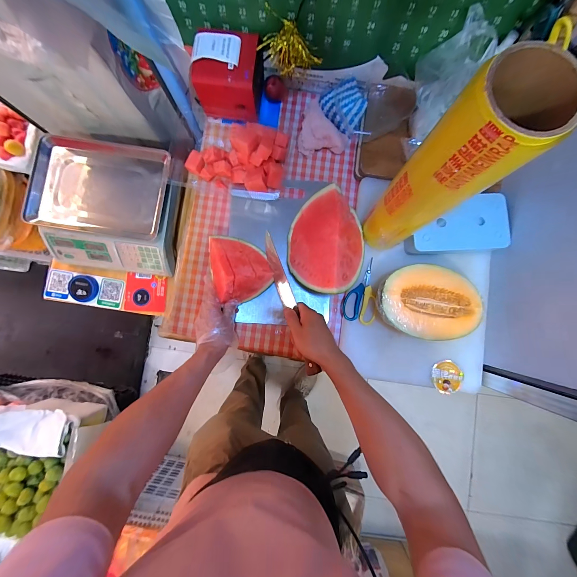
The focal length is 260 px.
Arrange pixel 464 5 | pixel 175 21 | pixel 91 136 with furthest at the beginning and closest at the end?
1. pixel 91 136
2. pixel 175 21
3. pixel 464 5

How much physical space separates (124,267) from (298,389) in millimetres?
938

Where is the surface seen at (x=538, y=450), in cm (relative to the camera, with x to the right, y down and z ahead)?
(135.2, 87.5, 138.9)

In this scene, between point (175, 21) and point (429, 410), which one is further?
point (429, 410)

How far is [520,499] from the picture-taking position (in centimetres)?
138.8

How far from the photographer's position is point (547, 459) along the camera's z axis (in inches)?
54.13

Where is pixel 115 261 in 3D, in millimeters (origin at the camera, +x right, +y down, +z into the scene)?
(-479, -76, 712)

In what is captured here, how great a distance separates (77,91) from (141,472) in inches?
31.60

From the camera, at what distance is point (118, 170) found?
65.9 cm

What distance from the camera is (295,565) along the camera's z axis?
0.26 m

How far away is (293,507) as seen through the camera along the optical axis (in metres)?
0.36

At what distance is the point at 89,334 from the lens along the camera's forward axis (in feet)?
4.46

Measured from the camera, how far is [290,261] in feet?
1.75

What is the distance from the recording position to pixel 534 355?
1.640 feet

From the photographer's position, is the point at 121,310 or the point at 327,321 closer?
the point at 327,321

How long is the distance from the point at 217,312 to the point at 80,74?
0.59 m

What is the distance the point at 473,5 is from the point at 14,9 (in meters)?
0.69

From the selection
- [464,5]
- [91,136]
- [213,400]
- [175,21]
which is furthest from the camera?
[213,400]

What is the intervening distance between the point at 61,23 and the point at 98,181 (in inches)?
12.07

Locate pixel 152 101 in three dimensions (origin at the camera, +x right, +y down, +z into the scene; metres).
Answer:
(-0.362, -0.499, 0.684)

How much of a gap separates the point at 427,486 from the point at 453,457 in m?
1.38

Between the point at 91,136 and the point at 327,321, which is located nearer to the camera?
the point at 327,321

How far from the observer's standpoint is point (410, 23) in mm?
481
